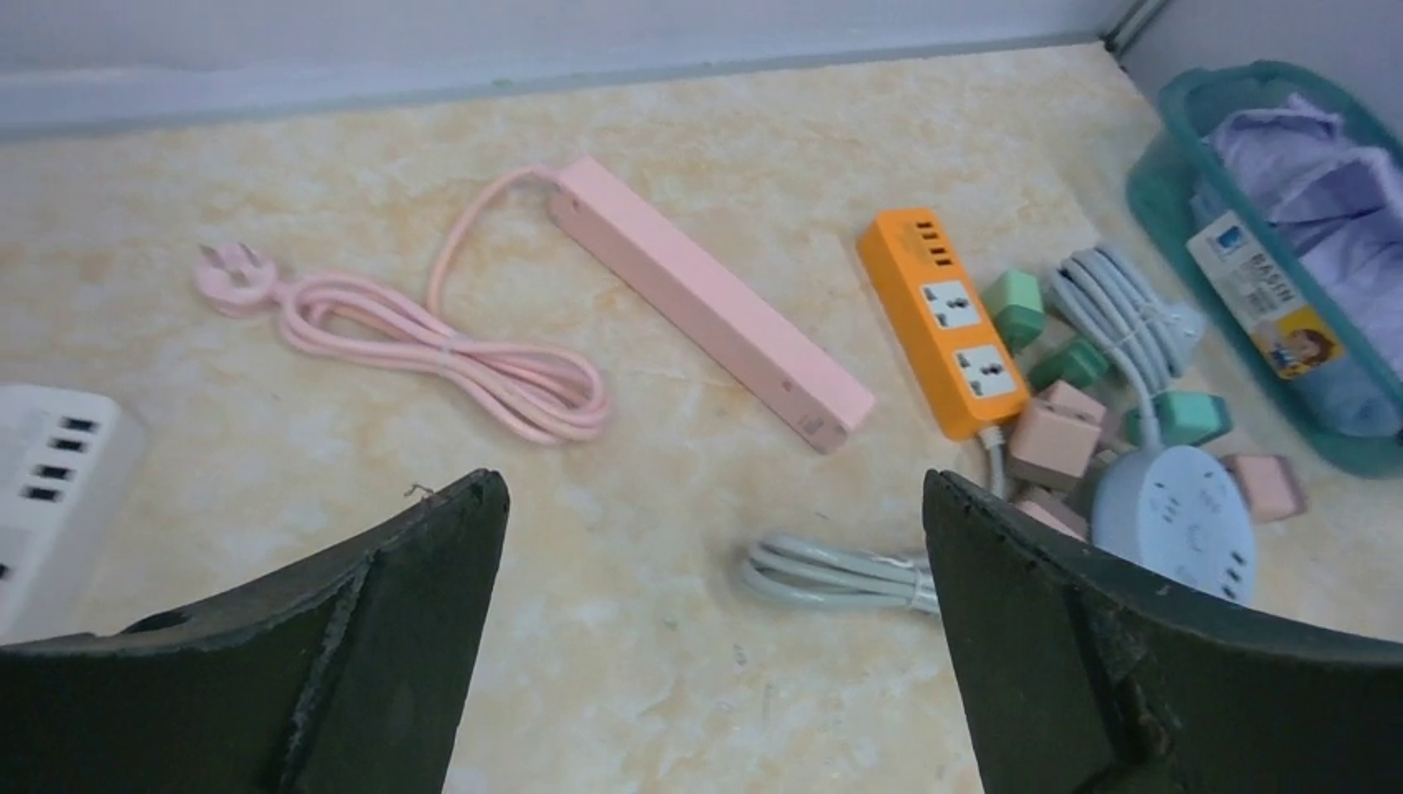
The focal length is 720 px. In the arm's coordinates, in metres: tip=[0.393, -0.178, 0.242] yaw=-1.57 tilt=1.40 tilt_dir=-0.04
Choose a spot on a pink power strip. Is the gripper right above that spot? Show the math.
Pink power strip: pixel (674, 273)
Spot straight below the gripper: (609, 670)
Error right in the image ~ 0.016 m
Error up in the image ~ 0.203 m
Image right, in the arm's axes = (cos(yaw), sin(yaw)) = (cos(-1.57), sin(-1.57)) = (0.001, -1.000)
Image up, in the arm's axes = (-sin(yaw), cos(yaw)) = (1.000, 0.001)
Move = error right * image right + error up * image up = 0.016 * (0.001, -1.000) + 0.203 * (1.000, 0.001) = (0.203, -0.016) m
Goal = tip + move = (0.393, -0.178) + (0.203, -0.016) = (0.596, -0.194) m
Length of the move = sqrt(0.203**2 + (-0.016)**2) = 0.204 m
Lined up (within 0.02 m)? 0.204 >= 0.02, so no
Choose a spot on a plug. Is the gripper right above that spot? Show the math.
Plug: pixel (1010, 298)
Spot straight below the gripper: (609, 670)
Error right in the image ~ 0.236 m
Error up in the image ~ 0.230 m
Image right, in the arm's axes = (cos(yaw), sin(yaw)) = (cos(-1.57), sin(-1.57)) = (0.001, -1.000)
Image up, in the arm's axes = (-sin(yaw), cos(yaw)) = (1.000, 0.001)
Move = error right * image right + error up * image up = 0.236 * (0.001, -1.000) + 0.230 * (1.000, 0.001) = (0.230, -0.236) m
Goal = tip + move = (0.393, -0.178) + (0.230, -0.236) = (0.623, -0.414) m
Length of the move = sqrt(0.230**2 + (-0.236)**2) = 0.330 m
Lined up (within 0.02 m)? 0.330 >= 0.02, so no
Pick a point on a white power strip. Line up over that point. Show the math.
White power strip: pixel (70, 439)
Spot straight below the gripper: (609, 670)
Error right in the image ~ -0.234 m
Error up in the image ~ 0.074 m
Image right, in the arm's axes = (cos(yaw), sin(yaw)) = (cos(-1.57), sin(-1.57)) = (0.001, -1.000)
Image up, in the arm's axes = (-sin(yaw), cos(yaw)) = (1.000, 0.001)
Move = error right * image right + error up * image up = -0.234 * (0.001, -1.000) + 0.074 * (1.000, 0.001) = (0.074, 0.234) m
Goal = tip + move = (0.393, -0.178) + (0.074, 0.234) = (0.467, 0.056) m
Length of the move = sqrt(0.074**2 + 0.234**2) = 0.245 m
Lined up before the move (within 0.02 m)? 0.245 >= 0.02, so no
